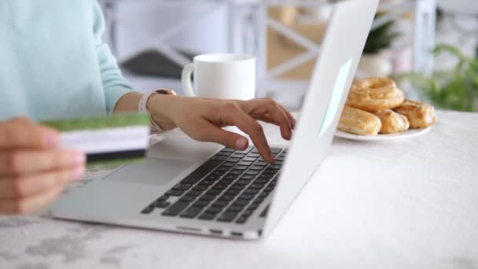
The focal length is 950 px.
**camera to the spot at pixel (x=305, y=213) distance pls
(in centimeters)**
106.5 cm.

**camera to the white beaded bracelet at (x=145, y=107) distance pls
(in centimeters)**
131.6 cm.

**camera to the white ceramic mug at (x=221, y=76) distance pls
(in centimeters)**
132.9 cm.

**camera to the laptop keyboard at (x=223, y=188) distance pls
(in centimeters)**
108.9 cm.

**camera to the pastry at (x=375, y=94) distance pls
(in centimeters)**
137.1 cm.

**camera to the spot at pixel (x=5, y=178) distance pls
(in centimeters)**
90.9 cm.

